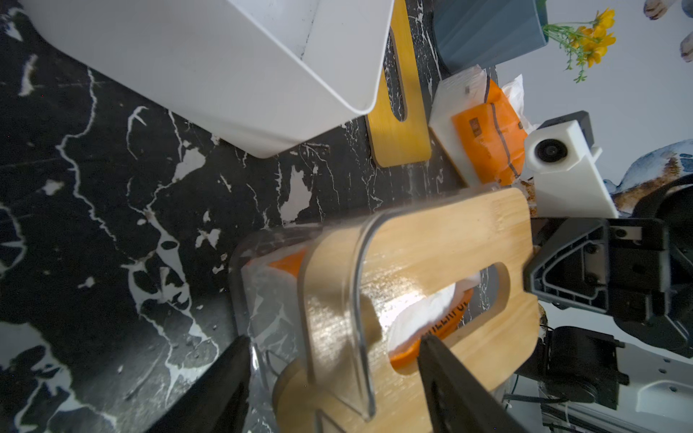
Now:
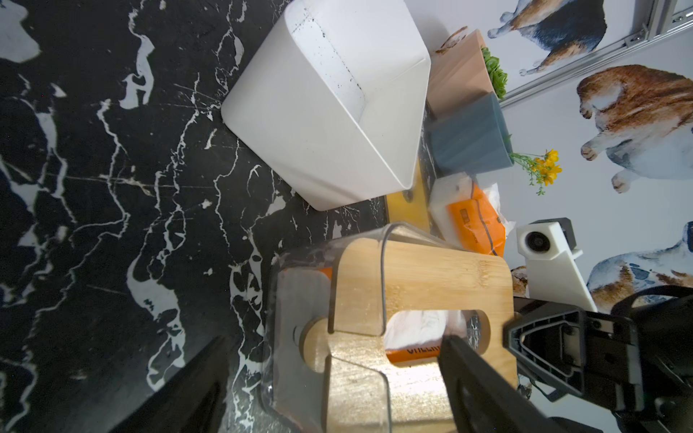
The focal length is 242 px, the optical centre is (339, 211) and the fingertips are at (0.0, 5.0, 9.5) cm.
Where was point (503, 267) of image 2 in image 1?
[519, 198]
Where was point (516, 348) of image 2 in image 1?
[538, 288]
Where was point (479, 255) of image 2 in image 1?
[491, 195]
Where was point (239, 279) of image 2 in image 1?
[144, 279]
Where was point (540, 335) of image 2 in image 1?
[561, 264]
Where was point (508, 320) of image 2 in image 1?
[528, 259]
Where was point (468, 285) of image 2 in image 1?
[481, 239]
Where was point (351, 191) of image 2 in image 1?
[287, 135]
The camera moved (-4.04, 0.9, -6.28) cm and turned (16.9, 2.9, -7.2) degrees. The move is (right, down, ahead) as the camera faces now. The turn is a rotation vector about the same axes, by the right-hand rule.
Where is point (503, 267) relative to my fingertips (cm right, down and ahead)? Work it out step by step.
Same point in image 1: (519, 198)
Lens distortion: small, but non-square pixels can throw off triangulation
Estimated depth ≈ 22.0 cm
Right of the camera ≈ 15.0 cm
Down from the camera ≈ 4.7 cm
From the fingertips = (right, down, depth) - fingertips = (15.0, 4.7, 22.0) - (0.0, 5.0, 9.5) = (15.0, -0.3, 12.5) cm
Between the fingers? no
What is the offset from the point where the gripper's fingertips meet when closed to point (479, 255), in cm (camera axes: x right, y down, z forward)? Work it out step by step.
Same point in image 1: (491, 195)
Lens distortion: small, but non-square pixels can throw off triangulation
Estimated depth ≈ 20.4 cm
Right of the camera ≈ 11.8 cm
Down from the camera ≈ 3.5 cm
From the fingertips = (right, down, depth) - fingertips = (11.8, 3.5, 20.4) - (0.0, 5.0, 9.5) = (11.8, -1.5, 10.9) cm
Between the fingers? no
